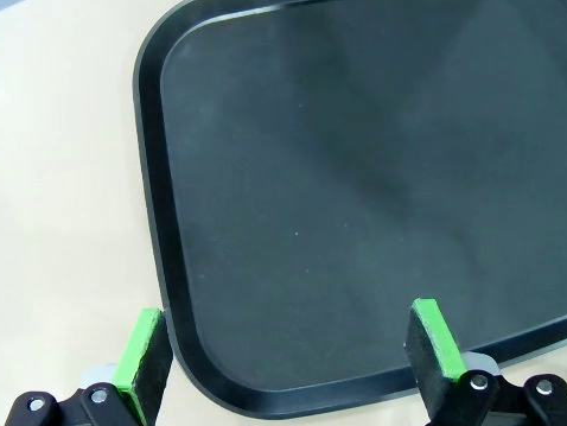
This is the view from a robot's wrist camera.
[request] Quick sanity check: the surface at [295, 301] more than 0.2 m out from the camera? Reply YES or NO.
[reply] YES
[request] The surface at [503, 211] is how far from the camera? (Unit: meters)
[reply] ~0.245 m
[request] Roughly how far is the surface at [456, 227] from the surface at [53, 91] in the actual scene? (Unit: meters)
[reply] ~0.285 m
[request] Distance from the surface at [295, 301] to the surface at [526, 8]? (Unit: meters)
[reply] ~0.262 m
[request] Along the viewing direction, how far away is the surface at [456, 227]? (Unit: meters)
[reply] ~0.246 m
